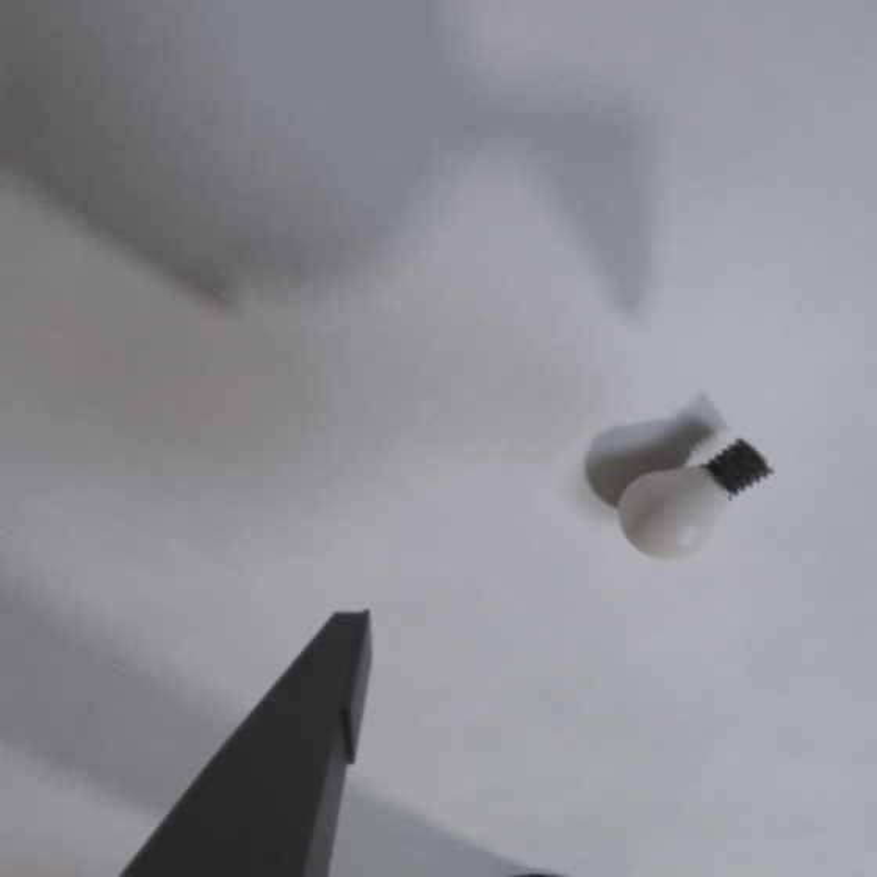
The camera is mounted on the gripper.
If the end effector should aim straight at pixel (x=11, y=642), what in-plane move is needed in cm? Just the number. Use signs: + is right and down.
(-21.6, 8.7)
Move the jaws to point at pixel (x=545, y=317): how far each way in cm? Just the number. Use signs: + is right and down.
(-0.9, -4.5)
hand lined up w/ the bulb to within 2 centimeters? Reply YES or NO.
NO
Compute the lateral displacement of pixel (x=173, y=389) from the center of the fingertips. Measure in cm. Just the number. Use signs: + is right.
-12.3
Looking down the gripper's axis, how far ahead of the tips is the bulb in cm? Just the number.
5.2
